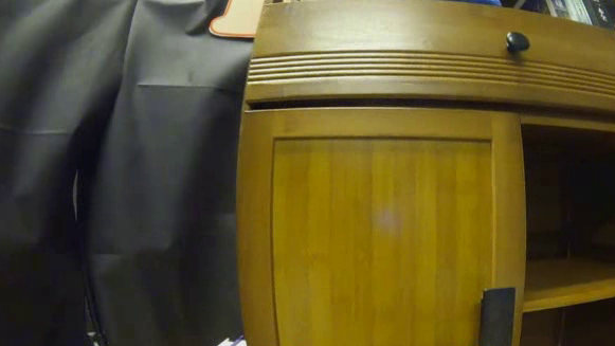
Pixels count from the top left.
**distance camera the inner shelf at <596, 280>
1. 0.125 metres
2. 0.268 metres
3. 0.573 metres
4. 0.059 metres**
2. 0.268 metres

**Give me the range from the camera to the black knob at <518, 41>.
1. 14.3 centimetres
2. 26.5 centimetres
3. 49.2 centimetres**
2. 26.5 centimetres

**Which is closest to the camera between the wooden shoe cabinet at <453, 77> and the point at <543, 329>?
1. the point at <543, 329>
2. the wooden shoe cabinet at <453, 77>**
2. the wooden shoe cabinet at <453, 77>

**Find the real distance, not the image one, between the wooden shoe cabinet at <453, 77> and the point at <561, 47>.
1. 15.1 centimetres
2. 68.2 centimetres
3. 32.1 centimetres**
1. 15.1 centimetres

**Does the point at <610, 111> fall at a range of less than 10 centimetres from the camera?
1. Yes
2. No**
2. No

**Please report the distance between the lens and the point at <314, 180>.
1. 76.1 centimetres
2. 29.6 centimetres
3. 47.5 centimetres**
2. 29.6 centimetres

